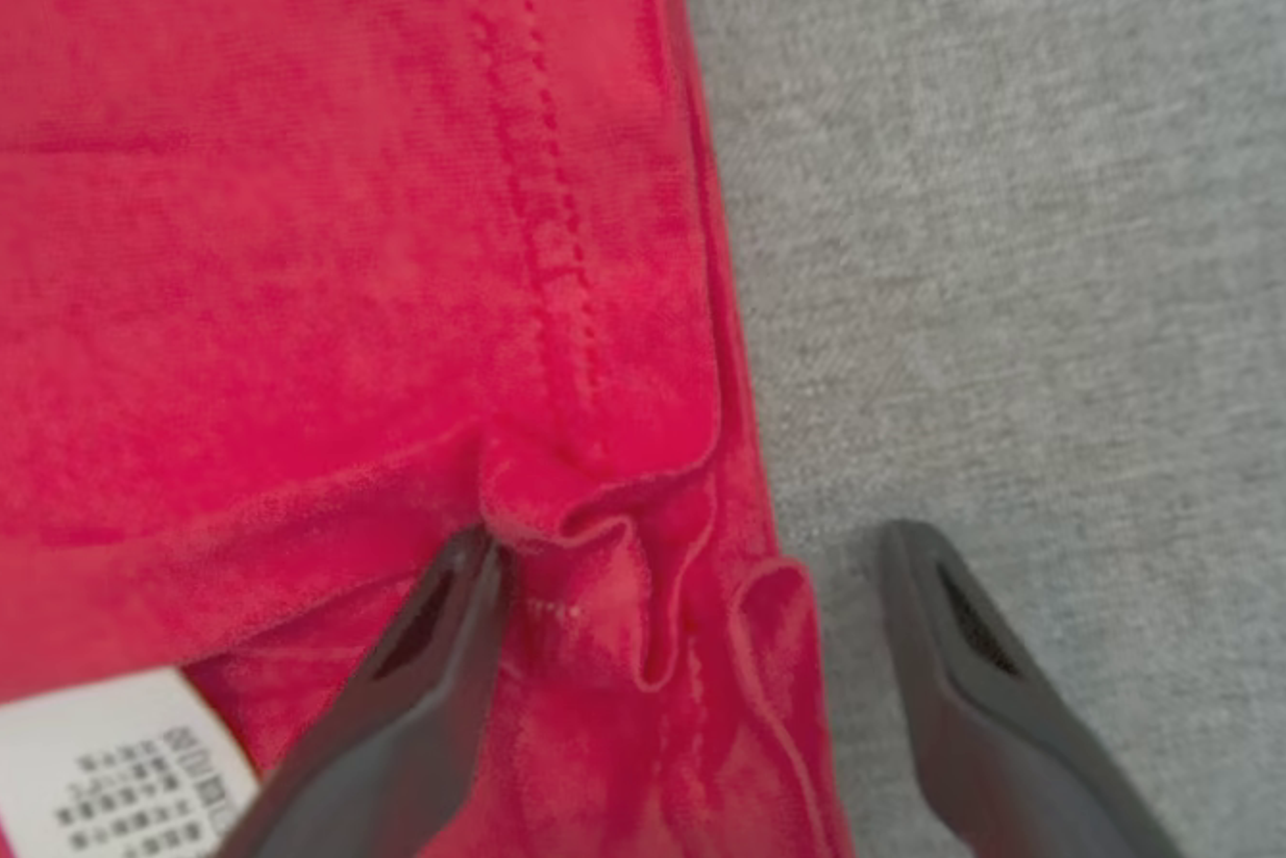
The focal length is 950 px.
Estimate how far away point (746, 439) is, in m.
0.094
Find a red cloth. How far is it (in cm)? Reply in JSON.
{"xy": [79, 220], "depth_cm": 9.2}
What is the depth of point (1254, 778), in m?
0.099
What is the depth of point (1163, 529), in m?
0.097
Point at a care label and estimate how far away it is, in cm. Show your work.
Position in the image: (112, 768)
Endpoints: (13, 856), (243, 756)
Size in the image = √((243 − 13)² + (856 − 756)²) = 251 px
Actual size ≈ 2.4 cm
Depth = focal length × actual size ÷ size in the image = 950 × 2.4 ÷ 251 = 9.1 cm
